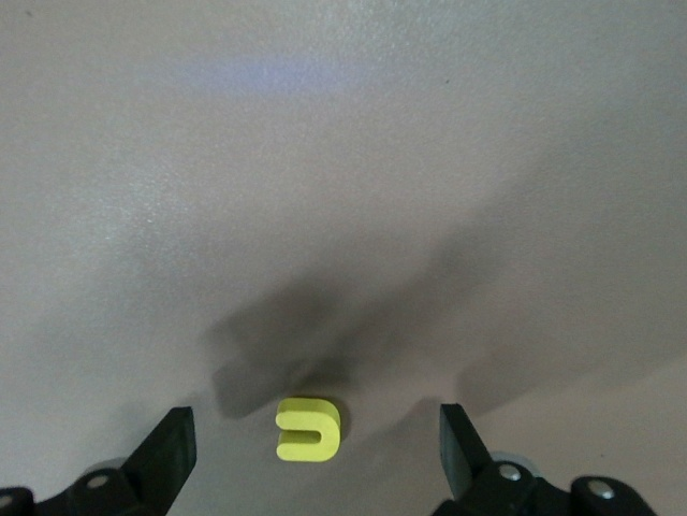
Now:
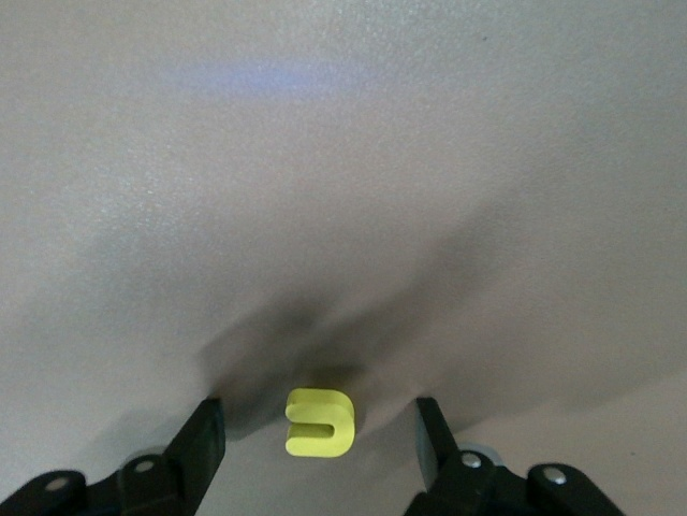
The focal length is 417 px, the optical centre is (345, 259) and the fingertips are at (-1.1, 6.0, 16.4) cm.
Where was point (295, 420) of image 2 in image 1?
[285, 427]
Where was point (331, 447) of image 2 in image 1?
[319, 452]
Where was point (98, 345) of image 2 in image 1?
[103, 359]
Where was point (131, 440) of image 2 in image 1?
[126, 435]
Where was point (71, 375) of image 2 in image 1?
[79, 388]
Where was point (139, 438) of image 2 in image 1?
[133, 433]
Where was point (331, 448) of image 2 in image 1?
[319, 453]
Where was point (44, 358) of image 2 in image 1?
[54, 372]
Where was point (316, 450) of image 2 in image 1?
[305, 455]
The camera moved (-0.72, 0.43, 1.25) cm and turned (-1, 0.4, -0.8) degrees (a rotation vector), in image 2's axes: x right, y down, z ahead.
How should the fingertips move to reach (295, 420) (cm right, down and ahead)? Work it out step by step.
In image 1: (285, 427)
Lens distortion: small
Corrected for the turn = (285, 427) rotated by (1, -0.4, 0.8) degrees = (280, 418)
Parallax in x = 280 - 295 = -15 px
Pixels from centre = 280 - 345 = -65 px
Depth = (focal length * move right - pixels from centre * move ahead) / parallax = (417 * (-0.72) - (-65) * 1.25) / (-15) = (-300.24 - (-81.25)) / (-15) = -218.99 / (-15) = 14.6 cm
Right of the camera = (x - centre x) * depth / focal length = (295 - 345) * 14.6 / 417 = -1.8 cm
Down from the camera = (y - centre y) * depth / focal length = (420 - 259) * 14.6 / 417 = 5.6 cm
From the fingertips = (right, down, depth) - fingertips = (-1.8, 5.6, 14.6) - (-1.1, 6.0, 16.4) = (-0.7, -0.4, -1.8) cm
Between the fingers? yes
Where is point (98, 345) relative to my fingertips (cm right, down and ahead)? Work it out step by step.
In image 1: (103, 359)
Lens distortion: small
Corrected for the turn = (103, 359) rotated by (1, -0.4, 0.8) degrees = (99, 348)
Parallax in y = 348 - 345 = 3 px, too small to triangulate
Estimated depth: about 14.4 cm
Right of the camera = (x - centre x) * depth / focal length = (98 - 345) * 14.4 / 417 = -8.5 cm
Down from the camera = (y - centre y) * depth / focal length = (345 - 259) * 14.4 / 417 = 3.0 cm
From the fingertips = (right, down, depth) - fingertips = (-8.5, 3.0, 14.4) - (-1.1, 6.0, 16.4) = (-7.4, -3.0, -2.0) cm
Between the fingers? no
